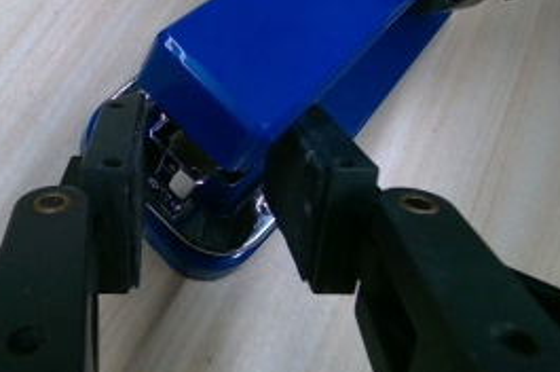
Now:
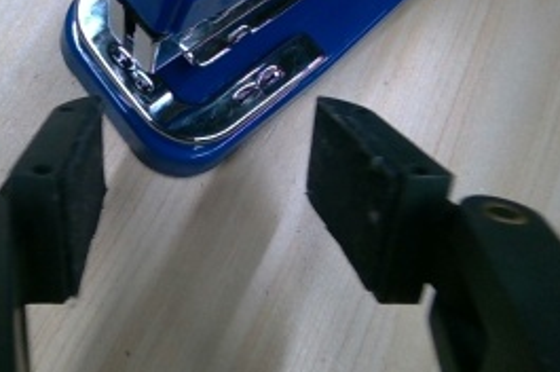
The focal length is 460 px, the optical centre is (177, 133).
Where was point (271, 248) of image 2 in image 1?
hidden
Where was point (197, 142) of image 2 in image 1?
moved
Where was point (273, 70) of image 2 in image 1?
moved
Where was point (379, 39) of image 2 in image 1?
[427, 91]
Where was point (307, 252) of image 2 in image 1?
hidden
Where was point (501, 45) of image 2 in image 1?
[532, 104]
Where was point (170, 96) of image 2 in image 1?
moved
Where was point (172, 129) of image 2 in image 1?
moved
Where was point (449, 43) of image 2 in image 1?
[487, 99]
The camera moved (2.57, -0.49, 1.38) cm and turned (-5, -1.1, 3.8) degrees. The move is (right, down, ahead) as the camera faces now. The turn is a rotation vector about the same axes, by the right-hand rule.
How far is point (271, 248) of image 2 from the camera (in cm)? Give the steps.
Match in image 1: hidden, so can't triangulate
Estimated depth ≈ 11.9 cm
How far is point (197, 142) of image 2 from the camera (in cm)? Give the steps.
Match in image 1: it moved, so can't triangulate
Estimated depth ≈ 11.3 cm
